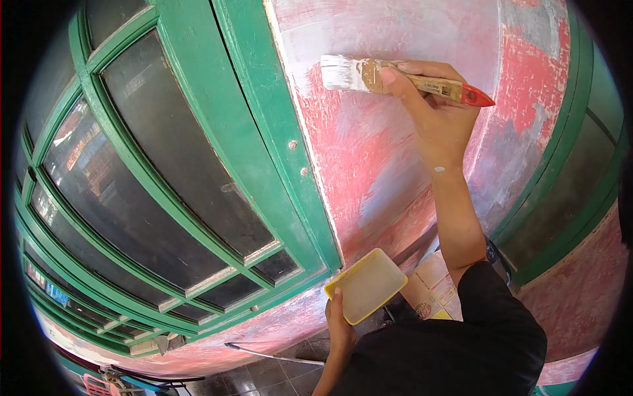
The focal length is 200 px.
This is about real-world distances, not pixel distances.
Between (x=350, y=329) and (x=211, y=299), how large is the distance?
0.359 m

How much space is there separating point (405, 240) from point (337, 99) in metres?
0.687

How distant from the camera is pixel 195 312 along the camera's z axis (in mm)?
418

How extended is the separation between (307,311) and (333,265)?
34.2cm

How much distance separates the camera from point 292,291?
56.0cm

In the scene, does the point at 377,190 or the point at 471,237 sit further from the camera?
the point at 377,190

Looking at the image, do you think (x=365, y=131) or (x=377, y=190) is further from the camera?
(x=377, y=190)

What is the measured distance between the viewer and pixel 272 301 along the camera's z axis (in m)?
0.535

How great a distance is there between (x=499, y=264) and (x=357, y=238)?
575 mm

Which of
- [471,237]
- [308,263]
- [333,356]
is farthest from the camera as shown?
[308,263]

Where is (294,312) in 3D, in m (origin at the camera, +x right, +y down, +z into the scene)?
(-0.117, 0.438, 0.685)

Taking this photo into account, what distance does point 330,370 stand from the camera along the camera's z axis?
31.7 centimetres

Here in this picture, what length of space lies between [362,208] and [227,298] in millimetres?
422

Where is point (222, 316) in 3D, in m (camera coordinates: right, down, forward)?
(-0.301, 0.349, 0.472)

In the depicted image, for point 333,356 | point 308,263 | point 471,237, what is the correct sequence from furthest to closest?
1. point 308,263
2. point 333,356
3. point 471,237

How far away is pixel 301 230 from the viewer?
40.7 centimetres

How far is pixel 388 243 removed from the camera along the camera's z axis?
68.3 cm

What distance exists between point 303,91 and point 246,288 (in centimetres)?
46.9

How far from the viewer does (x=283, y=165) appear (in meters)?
0.277

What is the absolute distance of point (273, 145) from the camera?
250mm

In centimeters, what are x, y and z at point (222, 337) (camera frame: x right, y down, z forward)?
(-37.8, 51.3, 55.0)

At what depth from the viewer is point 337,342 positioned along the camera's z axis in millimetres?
336
